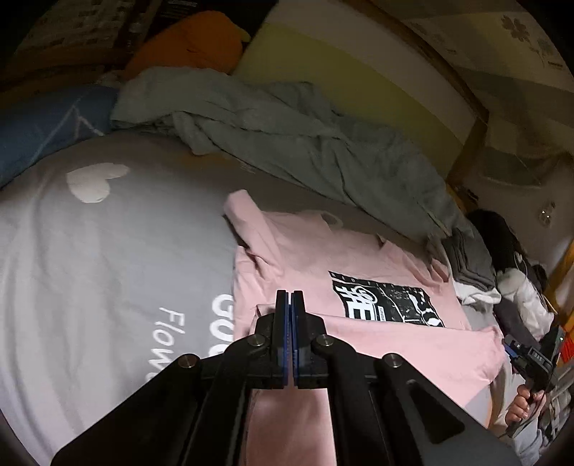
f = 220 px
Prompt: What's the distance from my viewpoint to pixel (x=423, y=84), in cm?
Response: 82.5 cm.

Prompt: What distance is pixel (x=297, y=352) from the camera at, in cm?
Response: Roughly 7.4 cm.

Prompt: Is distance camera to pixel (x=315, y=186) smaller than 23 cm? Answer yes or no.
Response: No

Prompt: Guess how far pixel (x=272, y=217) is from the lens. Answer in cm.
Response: It's 35.3 cm away.

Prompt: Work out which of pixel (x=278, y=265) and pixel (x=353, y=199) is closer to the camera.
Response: Going with pixel (x=278, y=265).

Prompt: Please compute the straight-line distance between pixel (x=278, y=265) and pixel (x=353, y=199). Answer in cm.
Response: They're about 41.9 cm apart.

